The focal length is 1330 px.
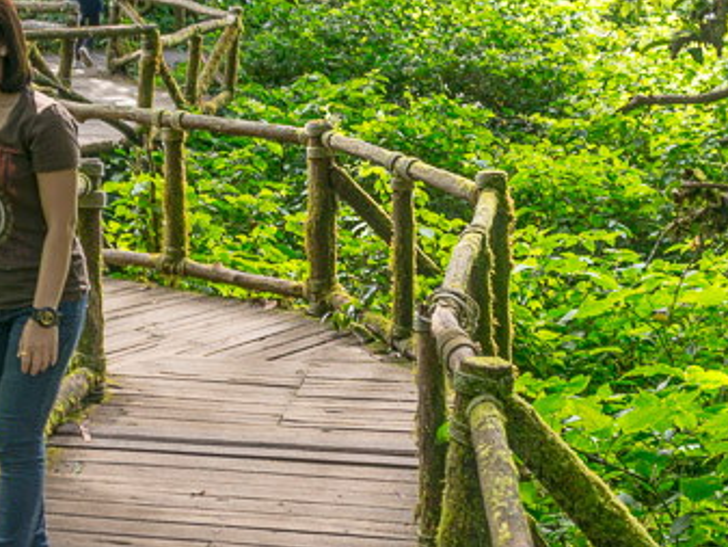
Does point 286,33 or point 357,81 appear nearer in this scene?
point 357,81

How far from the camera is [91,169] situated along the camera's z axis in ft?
18.5

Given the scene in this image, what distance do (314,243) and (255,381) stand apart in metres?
1.10

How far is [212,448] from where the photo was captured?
17.7ft

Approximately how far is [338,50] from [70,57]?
18.7 ft

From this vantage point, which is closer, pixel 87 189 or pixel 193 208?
pixel 87 189

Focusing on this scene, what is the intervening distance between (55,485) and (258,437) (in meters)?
0.86

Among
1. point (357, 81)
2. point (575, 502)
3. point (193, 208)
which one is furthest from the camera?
point (357, 81)

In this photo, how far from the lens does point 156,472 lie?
5.17 meters

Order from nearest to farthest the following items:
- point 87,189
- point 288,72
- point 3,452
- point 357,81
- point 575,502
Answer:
point 575,502 < point 3,452 < point 87,189 < point 357,81 < point 288,72

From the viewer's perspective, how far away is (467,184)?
5.27m

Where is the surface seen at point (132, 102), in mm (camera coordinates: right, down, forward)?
(-2493, -1850, 14292)

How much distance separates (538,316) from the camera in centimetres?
785

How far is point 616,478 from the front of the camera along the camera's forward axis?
18.2 feet

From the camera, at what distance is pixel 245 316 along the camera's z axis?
7509mm

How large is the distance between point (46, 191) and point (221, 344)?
3.25 meters

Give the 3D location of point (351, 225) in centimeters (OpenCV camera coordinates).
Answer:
(-9, -36, 994)

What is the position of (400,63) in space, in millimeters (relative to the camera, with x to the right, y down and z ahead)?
(471, -2683, 16794)

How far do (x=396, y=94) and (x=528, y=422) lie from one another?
543 inches

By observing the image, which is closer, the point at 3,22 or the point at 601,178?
the point at 3,22

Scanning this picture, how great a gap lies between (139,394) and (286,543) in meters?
1.69

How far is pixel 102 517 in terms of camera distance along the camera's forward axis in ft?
15.6

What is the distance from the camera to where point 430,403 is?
4.34 m
